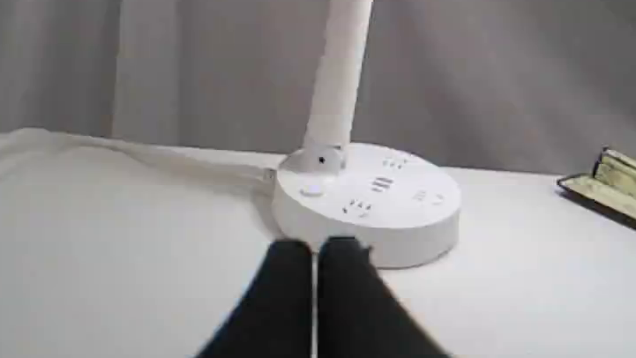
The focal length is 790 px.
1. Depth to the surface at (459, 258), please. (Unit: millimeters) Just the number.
587
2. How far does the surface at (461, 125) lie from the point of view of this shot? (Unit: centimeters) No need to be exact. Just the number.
155
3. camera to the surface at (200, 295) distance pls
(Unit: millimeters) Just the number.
513
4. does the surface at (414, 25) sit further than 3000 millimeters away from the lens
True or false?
false
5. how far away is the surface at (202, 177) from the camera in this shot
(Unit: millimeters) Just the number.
659
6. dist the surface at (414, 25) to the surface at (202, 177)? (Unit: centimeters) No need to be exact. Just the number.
91
